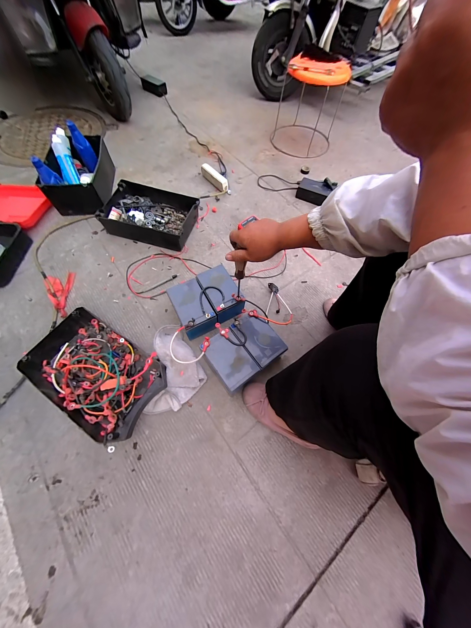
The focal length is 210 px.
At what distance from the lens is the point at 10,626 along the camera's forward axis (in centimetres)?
41.6

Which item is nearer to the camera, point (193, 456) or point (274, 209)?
point (193, 456)

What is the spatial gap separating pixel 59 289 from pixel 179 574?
85.3cm

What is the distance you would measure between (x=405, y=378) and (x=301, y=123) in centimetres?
161.7

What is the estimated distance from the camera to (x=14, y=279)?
75.1cm

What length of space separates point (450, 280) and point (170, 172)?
1.193m

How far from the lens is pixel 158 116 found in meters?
1.246

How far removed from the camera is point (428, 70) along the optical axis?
140 millimetres

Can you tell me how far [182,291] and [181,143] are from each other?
3.202ft

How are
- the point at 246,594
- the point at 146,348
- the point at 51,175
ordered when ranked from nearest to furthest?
1. the point at 246,594
2. the point at 146,348
3. the point at 51,175

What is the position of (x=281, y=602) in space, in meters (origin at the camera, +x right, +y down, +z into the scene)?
(0.093, 0.588, 0.428)

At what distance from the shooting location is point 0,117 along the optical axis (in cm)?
119.1

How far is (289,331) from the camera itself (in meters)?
0.700

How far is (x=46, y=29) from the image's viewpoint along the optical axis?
937 mm

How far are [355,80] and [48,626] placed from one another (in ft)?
7.398

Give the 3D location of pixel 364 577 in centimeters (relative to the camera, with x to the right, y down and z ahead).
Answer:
(27.5, 56.3, 44.8)

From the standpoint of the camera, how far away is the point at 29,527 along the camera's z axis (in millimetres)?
475

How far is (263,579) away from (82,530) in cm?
41.5

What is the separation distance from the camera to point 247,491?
0.509 m

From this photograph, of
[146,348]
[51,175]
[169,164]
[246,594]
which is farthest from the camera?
[169,164]

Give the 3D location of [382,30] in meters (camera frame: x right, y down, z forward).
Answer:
(0.895, -1.728, 1.277)

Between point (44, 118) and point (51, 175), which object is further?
point (44, 118)

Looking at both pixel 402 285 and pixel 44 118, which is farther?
pixel 44 118
